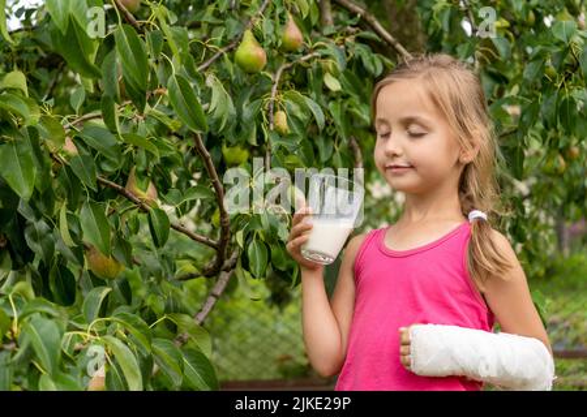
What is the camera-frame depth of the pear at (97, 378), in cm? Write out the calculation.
Edge pixels: (101, 366), (101, 390)
Actual size across the line of sight ≈ 2.8 cm
Apparent size = 390 − 366 = 24 px
Focal length ≈ 1860 px
Depth = focal length × actual size / apparent size = 1860 × 2.8 / 24 = 217.0 cm
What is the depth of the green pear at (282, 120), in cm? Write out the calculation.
Edge pixels: (279, 110), (282, 134)
Actual size across the line of sight ≈ 3.7 cm
Apparent size = √((282 − 279)² + (134 − 110)²) = 24 px
Depth = focal length × actual size / apparent size = 1860 × 3.7 / 24 = 286.8 cm
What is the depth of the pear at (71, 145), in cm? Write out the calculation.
Edge pixels: (65, 137), (76, 155)
Actual size across the line of sight ≈ 2.9 cm
Apparent size = √((76 − 65)² + (155 − 137)²) = 21 px
Depth = focal length × actual size / apparent size = 1860 × 2.9 / 21 = 256.9 cm
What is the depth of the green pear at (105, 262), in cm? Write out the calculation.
Edge pixels: (85, 250), (121, 270)
Actual size across the line of sight ≈ 6.0 cm
Apparent size = √((121 − 85)² + (270 − 250)²) = 41 px
Depth = focal length × actual size / apparent size = 1860 × 6.0 / 41 = 272.2 cm
